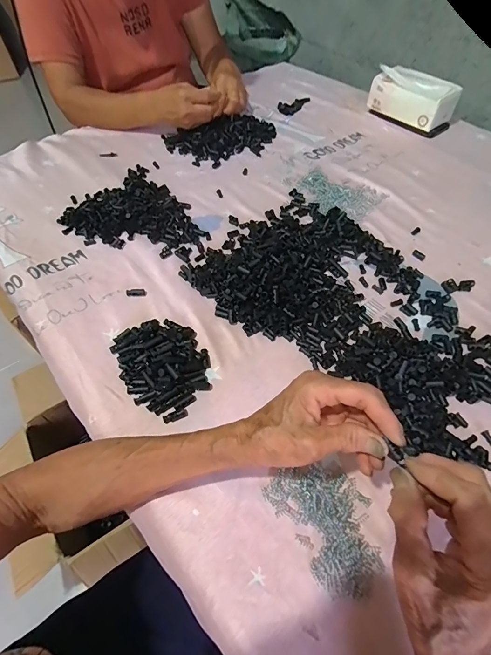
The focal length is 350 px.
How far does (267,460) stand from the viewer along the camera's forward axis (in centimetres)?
26.8

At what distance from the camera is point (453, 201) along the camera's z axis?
2.000ft

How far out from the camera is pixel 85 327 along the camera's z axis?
0.446 metres

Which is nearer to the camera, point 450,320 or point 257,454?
point 257,454

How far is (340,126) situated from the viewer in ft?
2.514

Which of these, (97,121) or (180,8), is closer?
(97,121)

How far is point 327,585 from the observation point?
29.8cm

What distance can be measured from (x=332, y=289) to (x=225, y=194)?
28.1 centimetres

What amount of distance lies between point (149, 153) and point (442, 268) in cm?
58.0

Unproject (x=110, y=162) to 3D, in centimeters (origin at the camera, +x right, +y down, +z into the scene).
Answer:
(-26.6, -32.4, 68.0)

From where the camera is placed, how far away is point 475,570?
19.0 cm

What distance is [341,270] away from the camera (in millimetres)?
510

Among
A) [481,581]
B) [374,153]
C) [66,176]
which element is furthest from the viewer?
[374,153]

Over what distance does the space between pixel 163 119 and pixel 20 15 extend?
1.529ft

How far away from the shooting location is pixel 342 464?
1.175 feet

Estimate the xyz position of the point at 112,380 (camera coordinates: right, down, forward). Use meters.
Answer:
(-0.156, 0.063, 0.405)

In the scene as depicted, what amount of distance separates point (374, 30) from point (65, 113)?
0.949m

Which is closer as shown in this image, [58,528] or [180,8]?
[58,528]

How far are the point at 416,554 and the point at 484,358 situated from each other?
0.301 meters

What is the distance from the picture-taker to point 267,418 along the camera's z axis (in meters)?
0.275

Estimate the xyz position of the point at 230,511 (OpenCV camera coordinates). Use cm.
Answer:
(-1.4, 17.5, 32.9)

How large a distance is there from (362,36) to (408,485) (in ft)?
4.430

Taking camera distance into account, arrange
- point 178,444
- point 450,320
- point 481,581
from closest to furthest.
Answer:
point 481,581 → point 178,444 → point 450,320
